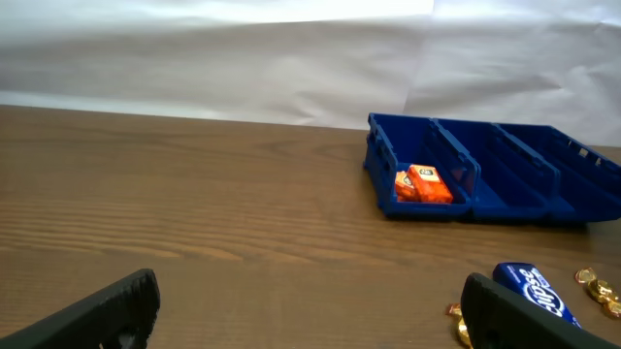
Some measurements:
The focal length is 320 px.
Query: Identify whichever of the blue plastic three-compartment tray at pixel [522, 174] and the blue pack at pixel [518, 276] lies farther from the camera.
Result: The blue plastic three-compartment tray
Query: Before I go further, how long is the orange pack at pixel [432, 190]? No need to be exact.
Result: About 6 centimeters
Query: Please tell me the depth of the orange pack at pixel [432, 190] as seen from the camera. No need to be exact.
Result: About 38 centimeters
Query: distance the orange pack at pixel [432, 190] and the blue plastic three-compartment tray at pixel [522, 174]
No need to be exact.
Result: About 14 centimeters
